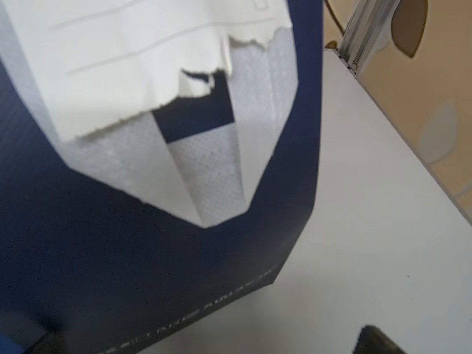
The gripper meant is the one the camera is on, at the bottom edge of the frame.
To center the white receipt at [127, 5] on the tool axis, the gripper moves 0.019 m to the left and 0.092 m up.
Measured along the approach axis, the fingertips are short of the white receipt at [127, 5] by 0.014 m.
